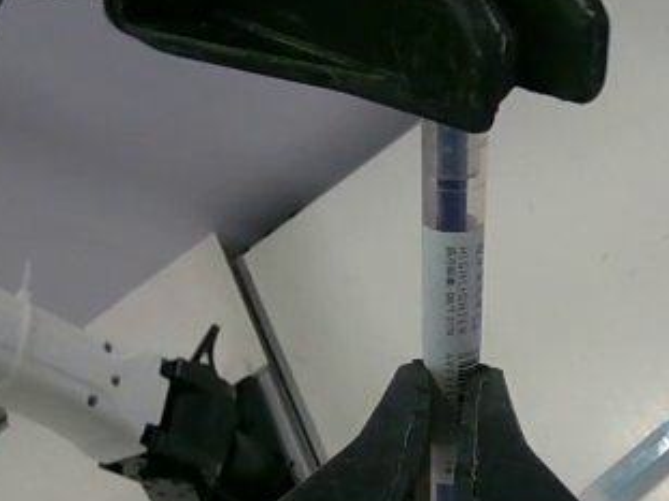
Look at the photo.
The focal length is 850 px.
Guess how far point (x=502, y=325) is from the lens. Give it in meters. approximately 0.641 meters
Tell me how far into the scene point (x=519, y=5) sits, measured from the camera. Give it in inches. approximately 4.7 inches
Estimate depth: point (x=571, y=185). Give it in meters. approximately 0.680 meters
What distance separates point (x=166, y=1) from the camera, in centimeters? approximately 15.5 centimeters
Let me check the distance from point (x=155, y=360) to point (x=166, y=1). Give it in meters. approximately 0.444 meters
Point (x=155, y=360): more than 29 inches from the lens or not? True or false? false
